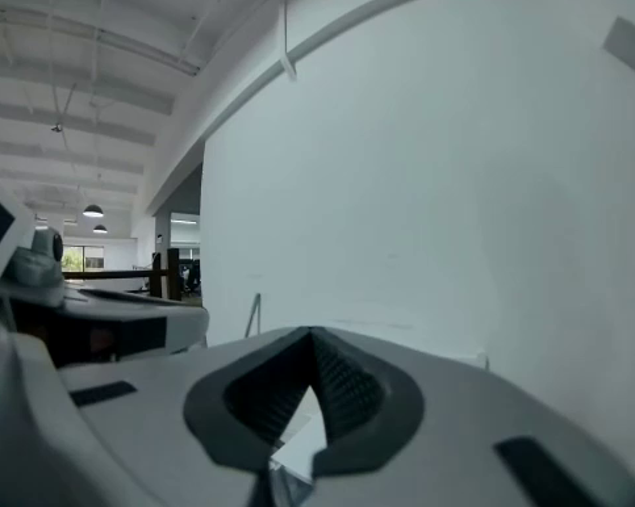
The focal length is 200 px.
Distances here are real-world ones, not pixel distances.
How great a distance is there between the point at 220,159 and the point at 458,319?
1.470m

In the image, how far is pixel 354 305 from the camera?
0.608m

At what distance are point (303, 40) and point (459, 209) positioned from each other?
0.987 m

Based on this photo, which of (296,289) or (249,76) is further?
(249,76)

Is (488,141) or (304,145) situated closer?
(488,141)

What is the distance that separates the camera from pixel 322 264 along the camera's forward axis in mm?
677

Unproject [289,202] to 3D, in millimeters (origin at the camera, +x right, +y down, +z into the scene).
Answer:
(-110, -200, 762)

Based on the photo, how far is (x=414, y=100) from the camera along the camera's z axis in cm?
44.6

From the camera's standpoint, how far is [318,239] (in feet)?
2.239

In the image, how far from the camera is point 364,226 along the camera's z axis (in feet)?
1.899

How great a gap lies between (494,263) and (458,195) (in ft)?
0.609

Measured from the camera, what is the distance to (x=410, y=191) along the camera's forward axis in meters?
0.488

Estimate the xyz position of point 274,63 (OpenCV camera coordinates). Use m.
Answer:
(-0.225, -0.974, 0.734)

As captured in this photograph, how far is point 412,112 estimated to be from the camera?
45.7 cm

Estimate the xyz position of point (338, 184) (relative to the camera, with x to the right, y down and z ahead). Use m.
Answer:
(0.071, -0.227, 0.625)

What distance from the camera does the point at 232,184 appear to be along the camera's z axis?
1046mm

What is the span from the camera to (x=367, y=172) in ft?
1.836

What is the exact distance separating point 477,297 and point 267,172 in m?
0.897

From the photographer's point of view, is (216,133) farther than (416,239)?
Yes

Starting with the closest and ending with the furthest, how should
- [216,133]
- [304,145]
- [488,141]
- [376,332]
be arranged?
[488,141] < [376,332] < [304,145] < [216,133]

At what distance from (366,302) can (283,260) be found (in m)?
0.368

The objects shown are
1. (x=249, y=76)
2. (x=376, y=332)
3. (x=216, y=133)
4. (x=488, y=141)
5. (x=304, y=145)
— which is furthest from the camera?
(x=216, y=133)

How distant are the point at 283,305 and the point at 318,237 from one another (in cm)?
32.2
